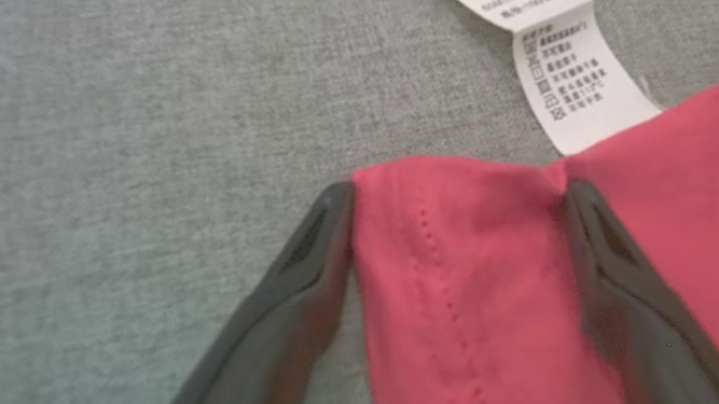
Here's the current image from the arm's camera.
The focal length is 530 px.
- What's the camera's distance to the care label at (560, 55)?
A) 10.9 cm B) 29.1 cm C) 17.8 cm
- A)
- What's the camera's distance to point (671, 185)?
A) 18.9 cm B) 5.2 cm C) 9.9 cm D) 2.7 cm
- C)
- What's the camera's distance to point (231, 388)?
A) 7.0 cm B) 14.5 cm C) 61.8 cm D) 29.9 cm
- A)
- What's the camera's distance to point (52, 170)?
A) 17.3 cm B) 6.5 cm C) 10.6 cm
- C)
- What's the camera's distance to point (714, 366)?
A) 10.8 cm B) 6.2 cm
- B)
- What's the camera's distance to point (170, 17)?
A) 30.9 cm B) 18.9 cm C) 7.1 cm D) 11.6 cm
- D)
